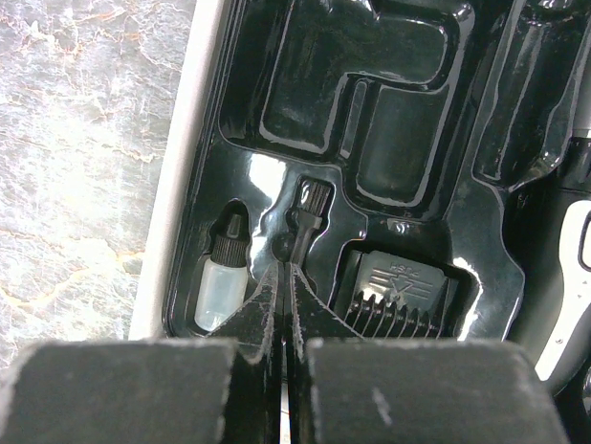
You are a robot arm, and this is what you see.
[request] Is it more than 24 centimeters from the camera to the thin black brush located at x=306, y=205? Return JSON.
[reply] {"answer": false}
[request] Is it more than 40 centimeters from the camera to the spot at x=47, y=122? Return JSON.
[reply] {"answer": false}
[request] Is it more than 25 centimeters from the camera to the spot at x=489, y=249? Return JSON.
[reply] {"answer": false}
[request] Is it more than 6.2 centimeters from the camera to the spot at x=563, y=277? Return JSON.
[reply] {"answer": true}
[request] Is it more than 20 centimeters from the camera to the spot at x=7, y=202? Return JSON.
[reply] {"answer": true}
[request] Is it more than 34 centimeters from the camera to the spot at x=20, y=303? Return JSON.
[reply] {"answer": false}
